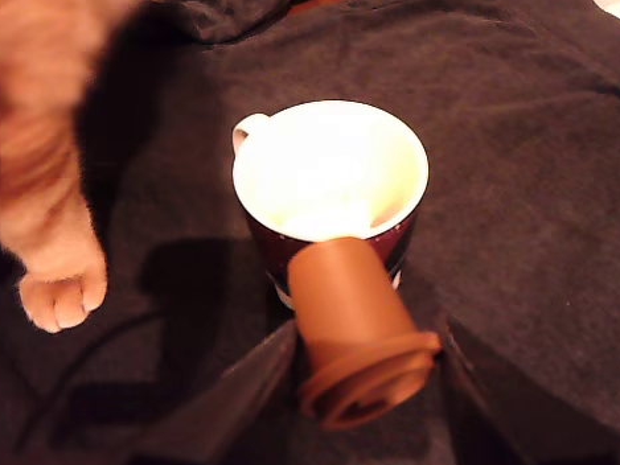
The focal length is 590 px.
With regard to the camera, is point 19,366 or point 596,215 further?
point 596,215

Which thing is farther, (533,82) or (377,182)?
(533,82)

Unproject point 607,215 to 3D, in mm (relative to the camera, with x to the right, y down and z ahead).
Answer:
(163, -9, 319)

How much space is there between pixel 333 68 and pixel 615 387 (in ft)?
0.855

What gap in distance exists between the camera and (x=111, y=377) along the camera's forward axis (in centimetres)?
27.9

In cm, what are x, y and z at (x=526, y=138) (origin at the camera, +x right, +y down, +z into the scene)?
(13.1, -5.7, 35.2)

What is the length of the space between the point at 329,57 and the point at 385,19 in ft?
0.192

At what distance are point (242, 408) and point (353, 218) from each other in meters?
0.193

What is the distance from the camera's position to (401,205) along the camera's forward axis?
0.260 m

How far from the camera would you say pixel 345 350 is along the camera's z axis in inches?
4.52

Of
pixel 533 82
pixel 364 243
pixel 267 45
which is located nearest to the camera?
pixel 364 243

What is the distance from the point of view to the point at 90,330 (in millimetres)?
293

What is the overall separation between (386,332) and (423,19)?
0.370 metres

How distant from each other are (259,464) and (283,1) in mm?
394

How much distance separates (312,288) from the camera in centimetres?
12.7

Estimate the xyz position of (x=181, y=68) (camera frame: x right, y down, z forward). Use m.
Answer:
(-0.087, -0.112, 0.406)

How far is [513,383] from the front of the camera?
3.70 inches

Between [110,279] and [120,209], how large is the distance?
47 millimetres

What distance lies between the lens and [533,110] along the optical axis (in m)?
0.364

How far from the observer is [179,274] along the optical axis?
0.311 metres

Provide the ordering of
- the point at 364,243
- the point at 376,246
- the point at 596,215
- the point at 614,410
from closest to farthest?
1. the point at 364,243
2. the point at 376,246
3. the point at 614,410
4. the point at 596,215

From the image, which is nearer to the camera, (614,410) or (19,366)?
(614,410)

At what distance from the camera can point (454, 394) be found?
0.359ft
